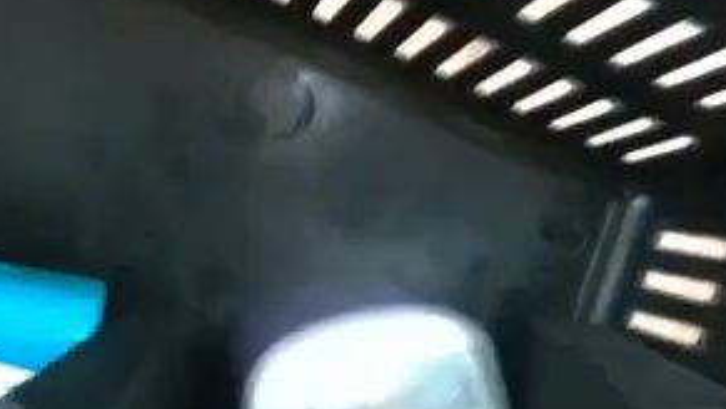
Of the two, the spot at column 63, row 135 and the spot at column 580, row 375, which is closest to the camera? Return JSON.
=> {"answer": "spot at column 580, row 375"}
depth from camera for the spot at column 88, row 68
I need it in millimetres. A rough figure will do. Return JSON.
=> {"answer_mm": 127}
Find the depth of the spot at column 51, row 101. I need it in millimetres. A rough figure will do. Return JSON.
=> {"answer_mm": 124}
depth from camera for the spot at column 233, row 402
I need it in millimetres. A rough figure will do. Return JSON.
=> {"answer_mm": 128}
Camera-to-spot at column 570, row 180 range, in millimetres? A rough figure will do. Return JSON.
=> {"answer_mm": 152}
